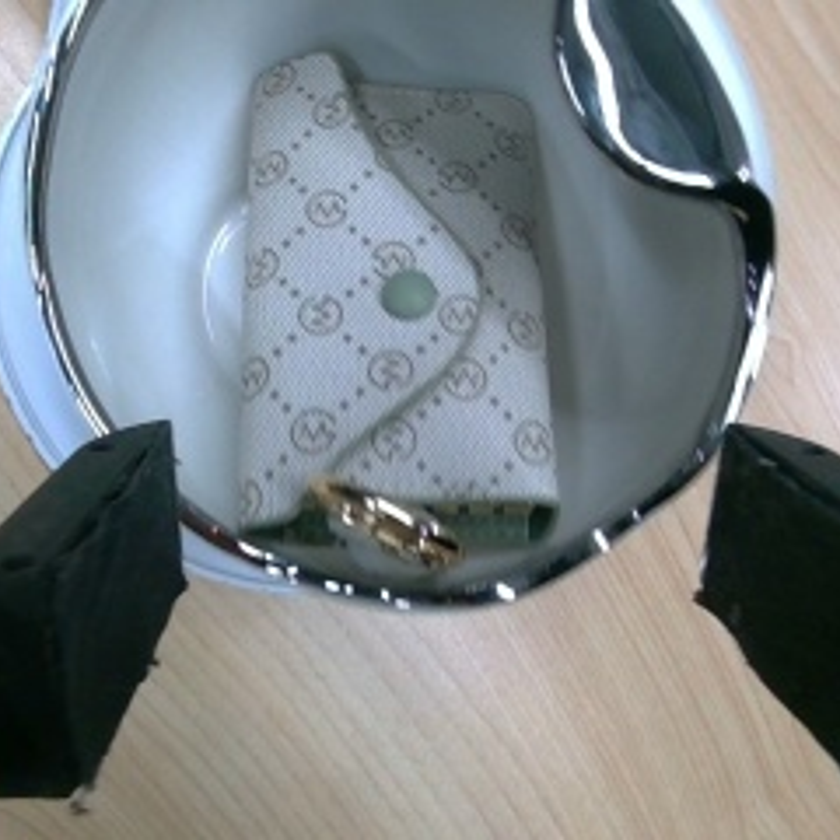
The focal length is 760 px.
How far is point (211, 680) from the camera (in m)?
0.203
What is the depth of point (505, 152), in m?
0.165
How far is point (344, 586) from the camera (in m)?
0.132
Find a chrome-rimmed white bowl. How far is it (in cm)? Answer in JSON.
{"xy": [652, 236], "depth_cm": 13.7}
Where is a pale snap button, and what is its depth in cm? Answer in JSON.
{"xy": [411, 292], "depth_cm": 14.9}
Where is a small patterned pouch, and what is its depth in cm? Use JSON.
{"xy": [397, 362], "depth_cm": 14.6}
